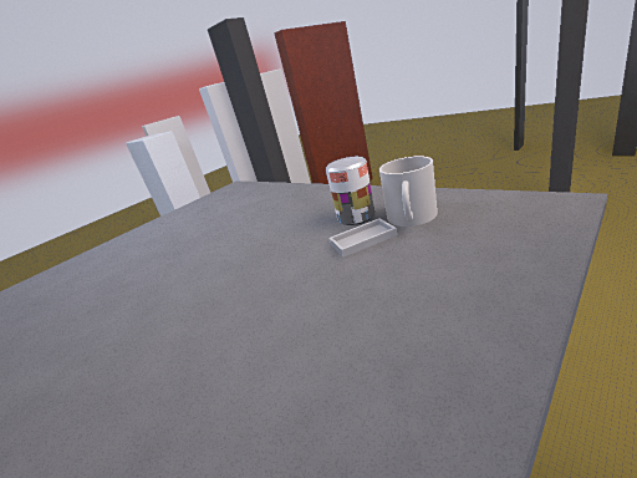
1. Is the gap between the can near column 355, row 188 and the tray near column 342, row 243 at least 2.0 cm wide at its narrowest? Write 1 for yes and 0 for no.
1
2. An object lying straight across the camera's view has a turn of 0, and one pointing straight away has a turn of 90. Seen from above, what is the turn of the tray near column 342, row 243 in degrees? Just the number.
21
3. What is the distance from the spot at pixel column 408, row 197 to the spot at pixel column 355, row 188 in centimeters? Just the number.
10.9
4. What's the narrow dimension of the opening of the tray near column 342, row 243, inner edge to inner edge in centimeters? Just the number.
4.6
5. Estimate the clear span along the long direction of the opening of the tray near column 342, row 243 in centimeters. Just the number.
9.0
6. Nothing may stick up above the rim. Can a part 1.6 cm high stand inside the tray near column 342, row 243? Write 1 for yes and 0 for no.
0
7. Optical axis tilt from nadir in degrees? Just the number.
64
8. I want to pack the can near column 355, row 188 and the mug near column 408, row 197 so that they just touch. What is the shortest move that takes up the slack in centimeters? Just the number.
2.5
